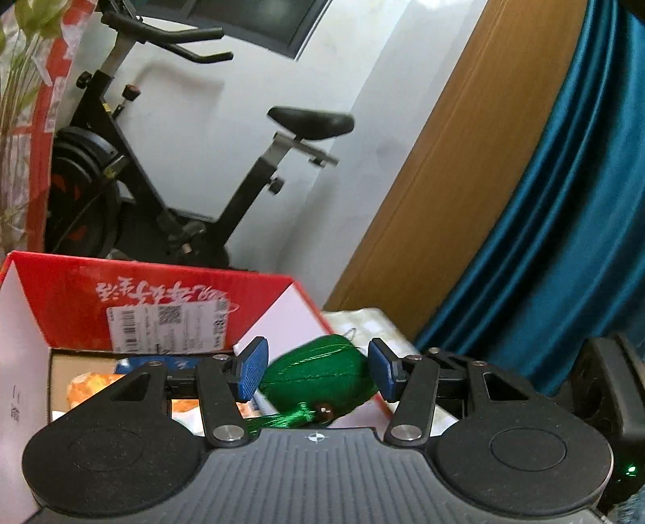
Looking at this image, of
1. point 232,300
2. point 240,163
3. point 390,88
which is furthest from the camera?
point 240,163

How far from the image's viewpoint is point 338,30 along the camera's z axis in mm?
873

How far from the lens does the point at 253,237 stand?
125.1 cm

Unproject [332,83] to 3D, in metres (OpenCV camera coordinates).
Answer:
(0.056, -0.726, 0.991)

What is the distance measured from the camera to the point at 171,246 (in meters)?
0.692

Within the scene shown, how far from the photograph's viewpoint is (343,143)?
3.448ft

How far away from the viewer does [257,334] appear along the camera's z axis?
342 millimetres

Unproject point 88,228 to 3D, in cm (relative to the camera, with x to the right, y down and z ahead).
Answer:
(-74.2, -14.2, 75.5)

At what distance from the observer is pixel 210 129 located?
980 millimetres

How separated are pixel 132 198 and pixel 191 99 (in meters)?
0.430

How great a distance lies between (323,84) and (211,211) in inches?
26.18

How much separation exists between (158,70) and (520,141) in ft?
3.909

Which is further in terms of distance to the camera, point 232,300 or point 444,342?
point 444,342

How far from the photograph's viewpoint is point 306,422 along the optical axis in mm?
133

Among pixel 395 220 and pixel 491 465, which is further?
pixel 395 220

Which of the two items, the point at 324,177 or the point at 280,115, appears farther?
the point at 324,177

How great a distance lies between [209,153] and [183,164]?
0.361ft

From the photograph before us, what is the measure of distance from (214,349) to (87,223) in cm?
77.9

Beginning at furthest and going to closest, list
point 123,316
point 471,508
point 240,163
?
1. point 240,163
2. point 123,316
3. point 471,508

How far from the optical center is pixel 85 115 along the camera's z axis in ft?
1.939

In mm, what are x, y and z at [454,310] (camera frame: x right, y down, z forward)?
(393, 111, 802)

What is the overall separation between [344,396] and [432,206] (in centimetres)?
59.9

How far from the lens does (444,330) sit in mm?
836
